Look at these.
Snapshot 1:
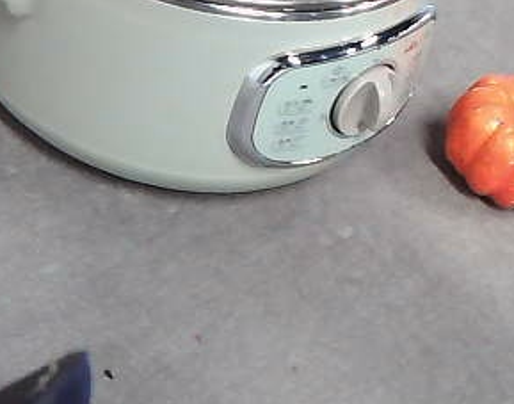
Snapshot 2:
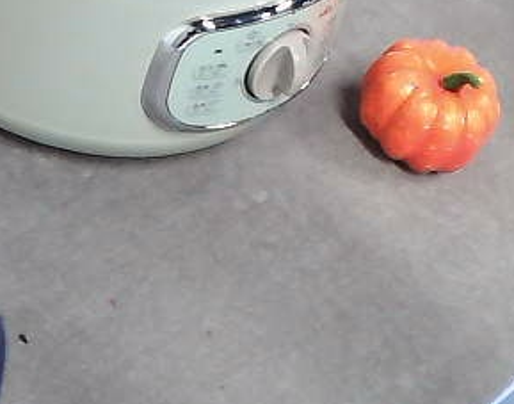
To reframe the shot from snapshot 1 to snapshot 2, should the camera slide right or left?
right
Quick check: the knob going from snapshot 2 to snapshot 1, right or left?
right
